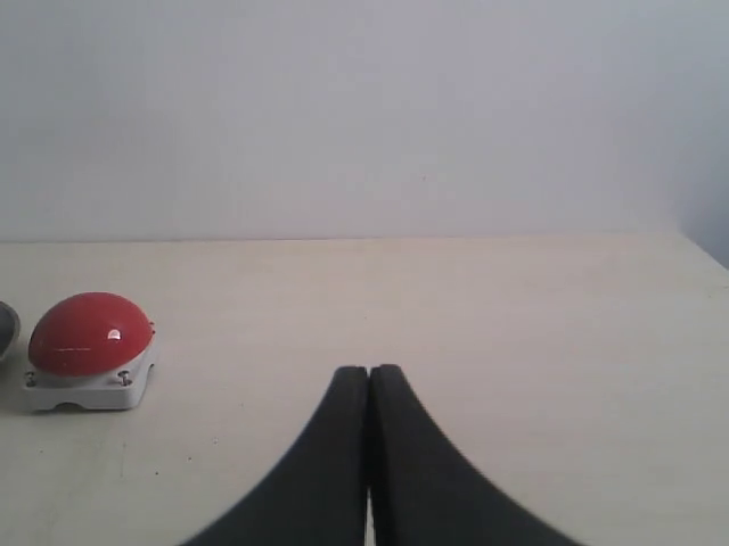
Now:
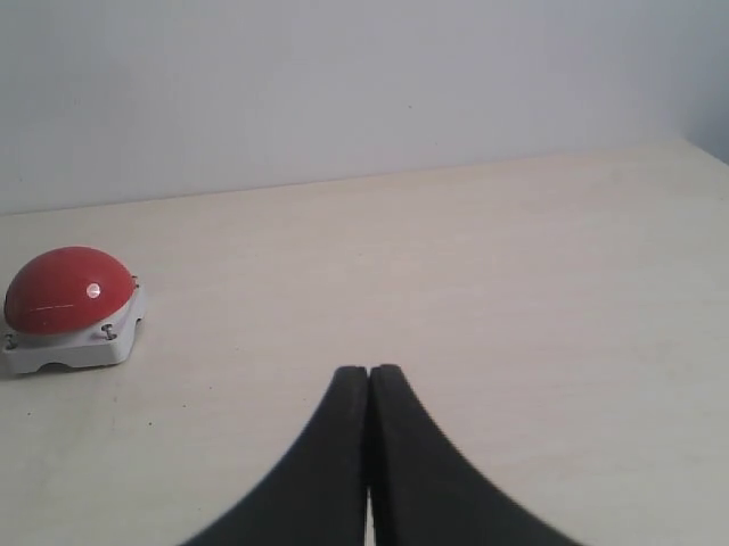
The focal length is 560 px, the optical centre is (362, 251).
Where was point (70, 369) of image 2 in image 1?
[83, 410]
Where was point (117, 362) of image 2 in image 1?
[129, 407]
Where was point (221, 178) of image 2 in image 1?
[239, 226]
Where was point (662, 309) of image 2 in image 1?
[648, 403]
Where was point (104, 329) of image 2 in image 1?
[120, 375]
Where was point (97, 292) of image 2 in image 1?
[117, 338]
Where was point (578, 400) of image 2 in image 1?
[562, 489]
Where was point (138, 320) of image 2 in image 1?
[151, 365]
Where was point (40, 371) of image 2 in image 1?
[55, 409]
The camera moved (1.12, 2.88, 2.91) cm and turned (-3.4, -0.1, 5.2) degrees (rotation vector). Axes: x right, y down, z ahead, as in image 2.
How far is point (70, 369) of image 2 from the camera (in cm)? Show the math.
In image 1: (83, 410)
Lens distortion: small
Without the rotation = (83, 410) rotated by (3.4, 0.1, -5.2) degrees = (103, 399)
Parallax in x = 103 - 70 = 33 px
Pixels from centre = 103 - 362 = -259 px
Depth = (focal length * move right - pixels from centre * move ahead) / parallax = (560 * 1.12 - (-259) * 2.91) / 33 = (627.2 - (-753.69)) / 33 = 1380.89 / 33 = 41.8 cm
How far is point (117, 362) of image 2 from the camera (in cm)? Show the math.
In image 1: (129, 407)
Lens distortion: small
Without the rotation = (129, 407) rotated by (3.4, 0.1, -5.2) degrees = (147, 392)
Parallax in x = 147 - 117 = 30 px
Pixels from centre = 147 - 362 = -215 px
Depth = (focal length * move right - pixels from centre * move ahead) / parallax = (560 * 1.12 - (-215) * 2.91) / 30 = (627.2 - (-625.65)) / 30 = 1252.85 / 30 = 41.8 cm
